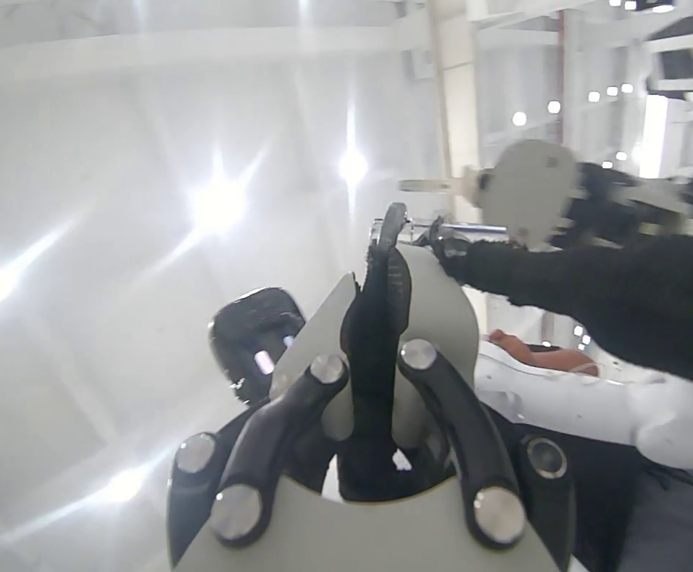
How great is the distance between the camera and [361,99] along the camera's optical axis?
13.589 ft

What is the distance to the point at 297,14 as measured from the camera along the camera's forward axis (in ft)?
11.885

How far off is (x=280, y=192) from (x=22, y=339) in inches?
115.75

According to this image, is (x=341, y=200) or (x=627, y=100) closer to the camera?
(x=341, y=200)

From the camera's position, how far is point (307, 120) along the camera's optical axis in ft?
12.975

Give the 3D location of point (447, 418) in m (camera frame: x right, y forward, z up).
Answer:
(0.021, 0.072, -0.028)

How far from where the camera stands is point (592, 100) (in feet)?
17.161

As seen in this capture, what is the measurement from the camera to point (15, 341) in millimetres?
3390

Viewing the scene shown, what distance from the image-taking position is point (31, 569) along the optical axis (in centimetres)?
341.2

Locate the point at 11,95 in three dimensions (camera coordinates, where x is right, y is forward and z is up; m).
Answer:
(-2.937, 2.952, 1.663)

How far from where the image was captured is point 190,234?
12.432 ft

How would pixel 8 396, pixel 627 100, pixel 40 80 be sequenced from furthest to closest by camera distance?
1. pixel 627 100
2. pixel 8 396
3. pixel 40 80

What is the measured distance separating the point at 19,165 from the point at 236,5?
2.540 metres

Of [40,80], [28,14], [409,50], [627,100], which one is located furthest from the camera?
[627,100]

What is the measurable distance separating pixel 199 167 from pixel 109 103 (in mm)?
940

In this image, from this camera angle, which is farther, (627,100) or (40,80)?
(627,100)

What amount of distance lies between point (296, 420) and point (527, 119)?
625.1 cm

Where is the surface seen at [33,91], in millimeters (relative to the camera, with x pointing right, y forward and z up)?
(-2773, 3003, 1713)

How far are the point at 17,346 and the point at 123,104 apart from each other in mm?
2544

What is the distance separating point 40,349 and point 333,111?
3963 mm

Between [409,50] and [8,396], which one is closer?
[8,396]

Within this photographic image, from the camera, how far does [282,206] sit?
4081 millimetres

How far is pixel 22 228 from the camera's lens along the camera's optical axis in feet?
10.681
